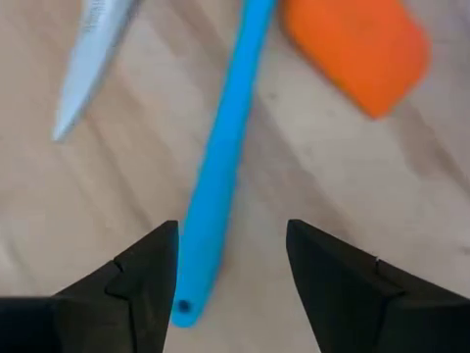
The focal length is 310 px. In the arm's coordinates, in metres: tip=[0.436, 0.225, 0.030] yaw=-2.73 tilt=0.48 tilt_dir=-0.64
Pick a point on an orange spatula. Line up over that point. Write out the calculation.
Orange spatula: pixel (359, 37)
Going straight down, the gripper lands at: (239, 224)
Offset right in the picture ≈ 0.047 m
Offset up in the picture ≈ 0.072 m
Picture right, in the arm's axes = (cos(yaw), sin(yaw)) = (cos(-2.73), sin(-2.73)) = (-0.916, -0.400)
Picture up, in the arm's axes = (-sin(yaw), cos(yaw)) = (0.400, -0.916)
Move = offset right × picture right + offset up × picture up = 0.047 × (-0.916, -0.400) + 0.072 × (0.400, -0.916) = (-0.014, -0.085) m
Goal = tip + move = (0.436, 0.225) + (-0.014, -0.085) = (0.422, 0.140) m
Distance to move = √((-0.014)² + (-0.085)²) = 0.086 m
Lined up before the move (within 0.02 m)? 0.086 ≥ 0.02, so no
